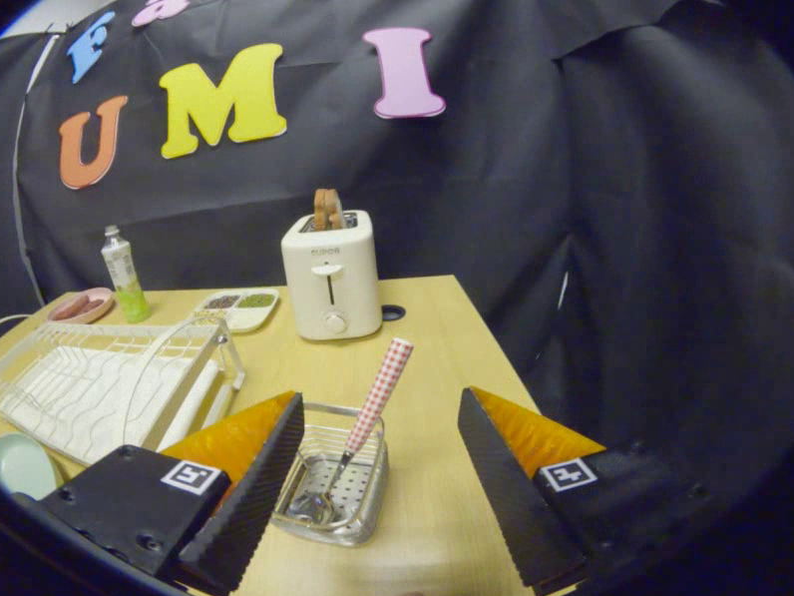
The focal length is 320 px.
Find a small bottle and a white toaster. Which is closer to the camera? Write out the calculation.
Small bottle: at (116, 252), depth ≈ 42.4 cm
White toaster: at (328, 257), depth ≈ 37.7 cm
Comparison: 37.7 < 42.4
Closer: white toaster
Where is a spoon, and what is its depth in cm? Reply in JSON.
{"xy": [315, 509], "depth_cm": 15.8}
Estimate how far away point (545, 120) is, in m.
0.598
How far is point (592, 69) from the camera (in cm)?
44.3
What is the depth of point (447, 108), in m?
0.600
